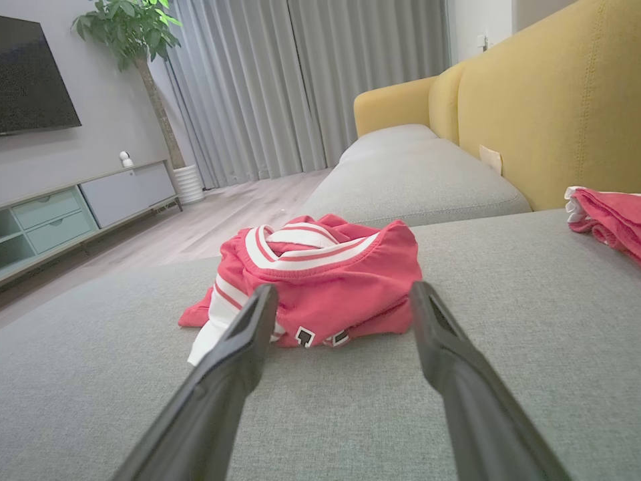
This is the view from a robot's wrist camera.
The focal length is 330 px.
Prompt: Tell me how far it is between the leafy plant at (x=125, y=31) and pixel (x=248, y=139). Use feet.
Response: 4.9 ft

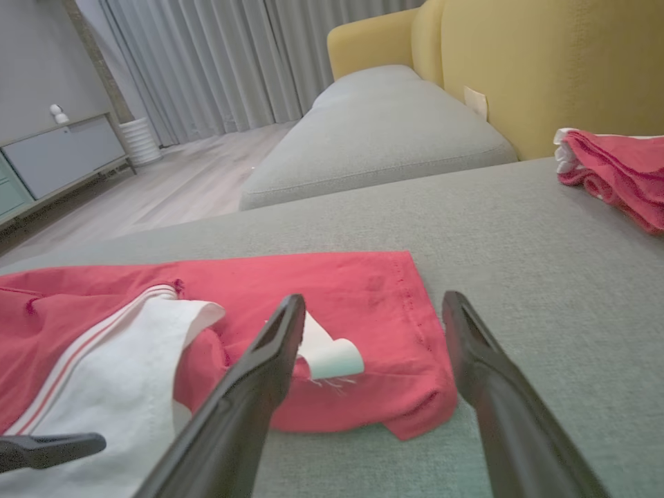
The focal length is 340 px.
Prompt: Tell me how far it is between pixel (x=292, y=50) and pixel (x=519, y=199). Use feet.
Response: 12.3 ft

